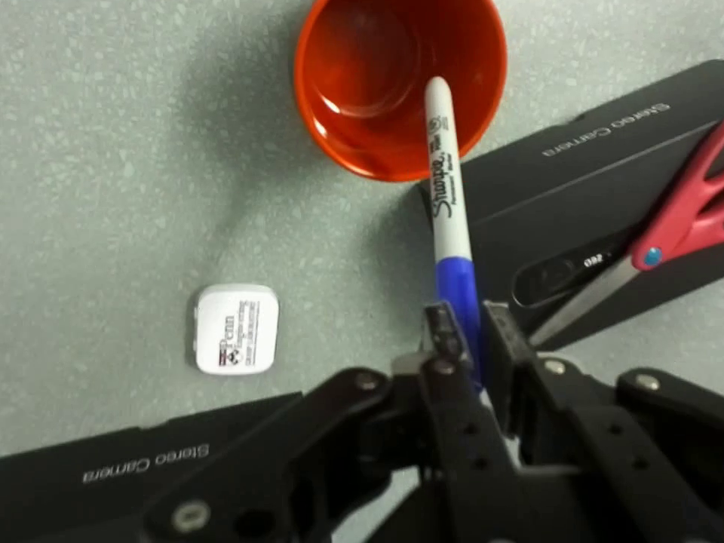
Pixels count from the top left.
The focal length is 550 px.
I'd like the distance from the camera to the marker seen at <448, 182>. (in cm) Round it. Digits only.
20
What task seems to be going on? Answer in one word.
Grasping
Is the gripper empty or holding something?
Holding something
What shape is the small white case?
It is a square with rounded corners.
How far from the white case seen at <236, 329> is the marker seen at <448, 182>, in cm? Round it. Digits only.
19
